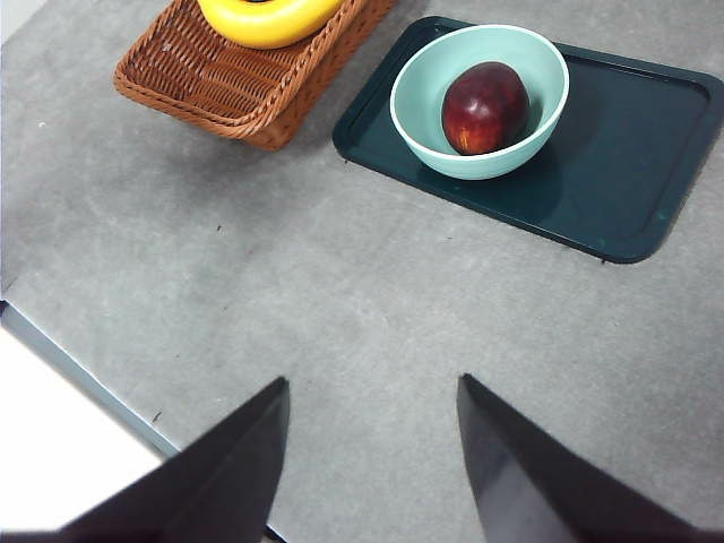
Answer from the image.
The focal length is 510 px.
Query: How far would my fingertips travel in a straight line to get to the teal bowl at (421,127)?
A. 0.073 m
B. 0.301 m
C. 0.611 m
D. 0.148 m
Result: B
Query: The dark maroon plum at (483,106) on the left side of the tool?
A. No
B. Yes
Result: A
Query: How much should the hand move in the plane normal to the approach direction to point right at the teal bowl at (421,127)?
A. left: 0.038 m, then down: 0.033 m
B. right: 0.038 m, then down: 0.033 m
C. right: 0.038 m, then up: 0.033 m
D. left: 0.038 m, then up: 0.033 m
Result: C
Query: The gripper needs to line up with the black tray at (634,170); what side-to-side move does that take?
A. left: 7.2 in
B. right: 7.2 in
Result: B
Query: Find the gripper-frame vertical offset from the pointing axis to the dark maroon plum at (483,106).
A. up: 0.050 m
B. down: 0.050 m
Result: A
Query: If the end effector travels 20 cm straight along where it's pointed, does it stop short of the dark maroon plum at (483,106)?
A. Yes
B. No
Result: A
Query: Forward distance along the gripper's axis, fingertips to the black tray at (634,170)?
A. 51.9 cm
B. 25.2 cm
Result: B
